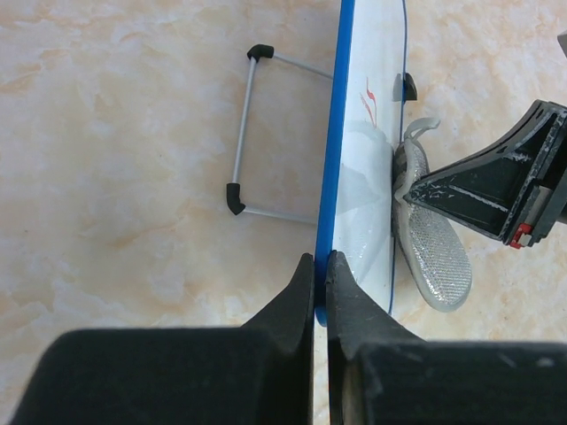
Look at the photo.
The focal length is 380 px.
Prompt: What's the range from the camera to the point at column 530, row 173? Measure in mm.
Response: The camera is 245 mm from the point at column 530, row 173.

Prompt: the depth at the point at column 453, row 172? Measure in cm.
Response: Close to 27.9 cm.

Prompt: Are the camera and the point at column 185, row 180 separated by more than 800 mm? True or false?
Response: False.

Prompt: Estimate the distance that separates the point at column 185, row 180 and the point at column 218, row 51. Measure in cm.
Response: Approximately 12.1 cm.

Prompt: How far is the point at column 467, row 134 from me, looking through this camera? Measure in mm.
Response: The camera is 433 mm from the point at column 467, row 134.

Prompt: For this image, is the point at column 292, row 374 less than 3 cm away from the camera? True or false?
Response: False.

